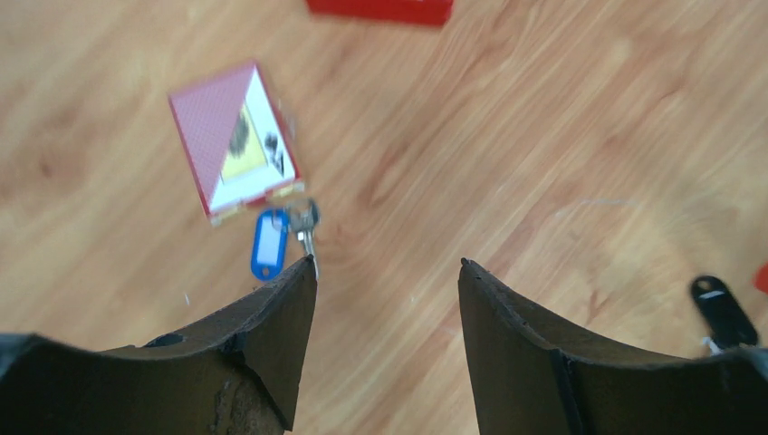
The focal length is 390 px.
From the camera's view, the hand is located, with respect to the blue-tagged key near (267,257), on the right.
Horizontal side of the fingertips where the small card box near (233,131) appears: left
